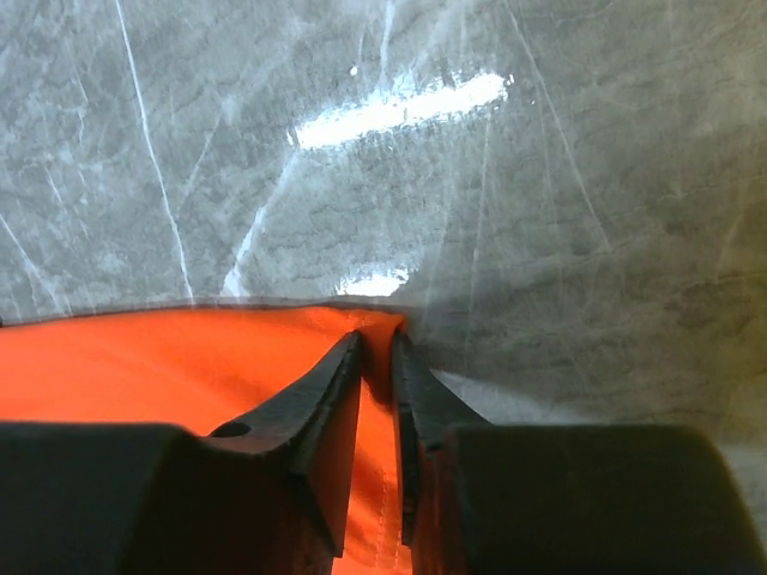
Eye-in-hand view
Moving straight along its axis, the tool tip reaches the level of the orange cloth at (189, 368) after 22 millimetres.
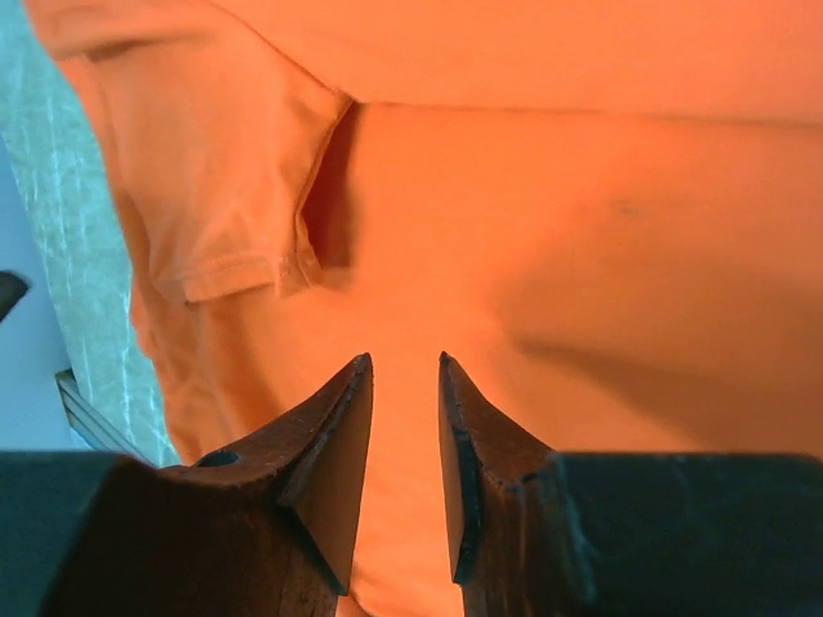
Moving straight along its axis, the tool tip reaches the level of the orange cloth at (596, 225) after 22 millimetres.
